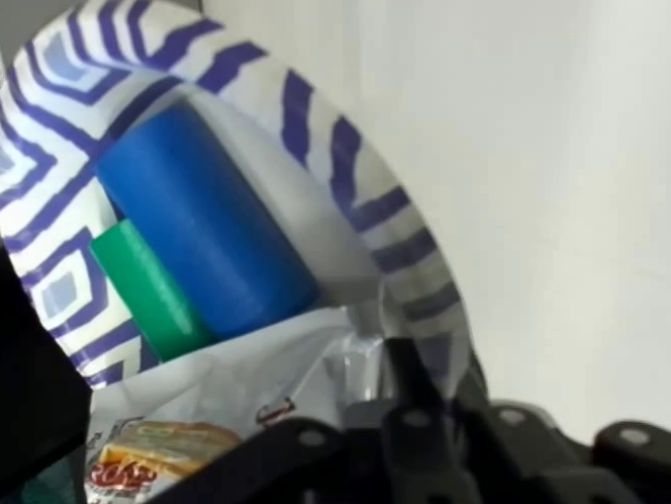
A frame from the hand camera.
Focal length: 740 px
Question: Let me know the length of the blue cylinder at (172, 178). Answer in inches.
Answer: It measures roughly 2.3 in.

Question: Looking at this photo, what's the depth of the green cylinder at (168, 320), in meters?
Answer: I'd estimate 0.212 m.

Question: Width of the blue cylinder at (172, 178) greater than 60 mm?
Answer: No

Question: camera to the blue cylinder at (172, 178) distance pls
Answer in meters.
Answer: Maybe 0.183 m.

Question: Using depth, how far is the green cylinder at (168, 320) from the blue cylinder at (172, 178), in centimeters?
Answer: Best guess: 4.6 cm.

